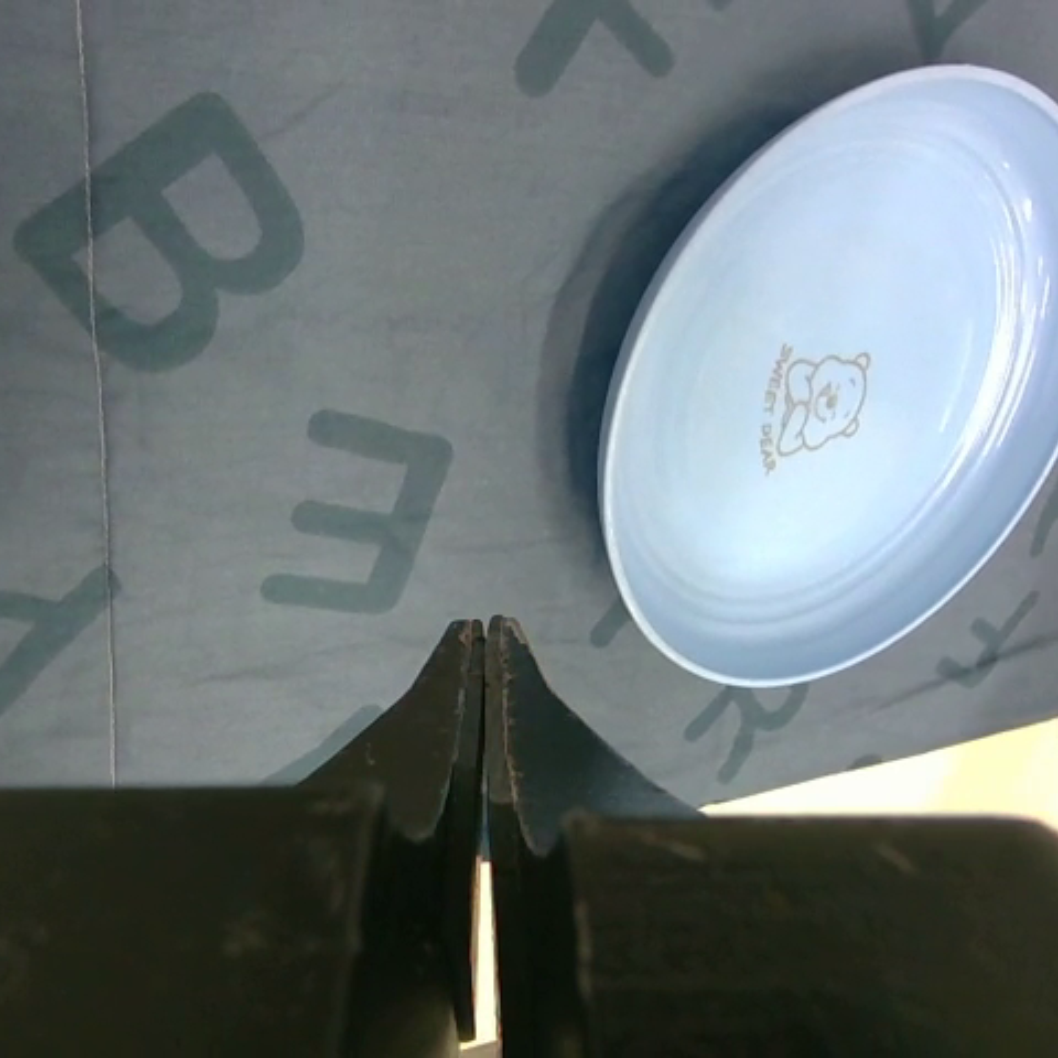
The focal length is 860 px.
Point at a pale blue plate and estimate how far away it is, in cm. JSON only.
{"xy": [858, 375], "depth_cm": 29.1}
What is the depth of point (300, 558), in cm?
23.8
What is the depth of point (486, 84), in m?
0.20
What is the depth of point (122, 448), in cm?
20.6
